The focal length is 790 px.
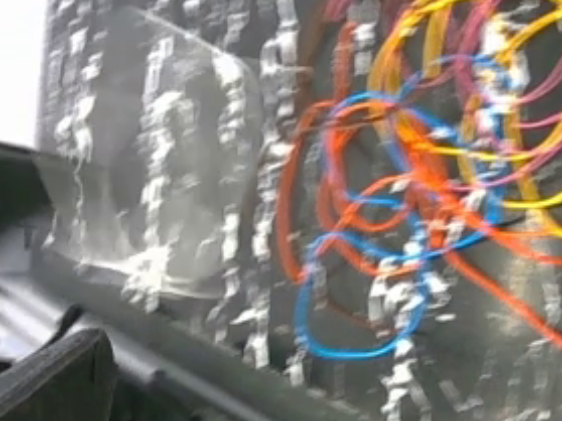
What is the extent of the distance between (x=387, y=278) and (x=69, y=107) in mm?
420

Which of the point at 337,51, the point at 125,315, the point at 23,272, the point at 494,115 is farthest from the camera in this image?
the point at 23,272

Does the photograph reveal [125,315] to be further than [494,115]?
Yes

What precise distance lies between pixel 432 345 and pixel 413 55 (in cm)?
14.0

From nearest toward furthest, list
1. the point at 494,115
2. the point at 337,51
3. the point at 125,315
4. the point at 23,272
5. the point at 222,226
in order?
1. the point at 494,115
2. the point at 337,51
3. the point at 222,226
4. the point at 125,315
5. the point at 23,272

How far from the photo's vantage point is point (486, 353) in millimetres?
340

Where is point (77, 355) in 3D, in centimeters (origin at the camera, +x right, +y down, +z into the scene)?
(-3.3, 2.4, 13.1)

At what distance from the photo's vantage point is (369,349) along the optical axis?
15.74 inches

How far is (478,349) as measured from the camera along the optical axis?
345mm

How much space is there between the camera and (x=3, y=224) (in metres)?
0.274

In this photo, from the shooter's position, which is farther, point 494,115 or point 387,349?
point 387,349

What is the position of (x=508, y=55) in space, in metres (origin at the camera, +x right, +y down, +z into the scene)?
(0.099, -0.067, 0.339)

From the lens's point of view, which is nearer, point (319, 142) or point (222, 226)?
point (319, 142)

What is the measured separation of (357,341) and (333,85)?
138 mm

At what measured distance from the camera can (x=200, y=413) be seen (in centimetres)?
52.0

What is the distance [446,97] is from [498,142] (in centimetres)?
3.9

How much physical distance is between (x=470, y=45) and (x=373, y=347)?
0.155 metres

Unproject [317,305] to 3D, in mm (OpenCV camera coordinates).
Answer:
(21, 53, 435)

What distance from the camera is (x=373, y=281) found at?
0.399 metres

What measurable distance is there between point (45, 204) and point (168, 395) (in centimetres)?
29.5

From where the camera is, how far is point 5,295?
830mm

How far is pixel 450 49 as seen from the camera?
365 mm

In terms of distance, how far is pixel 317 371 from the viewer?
432 mm
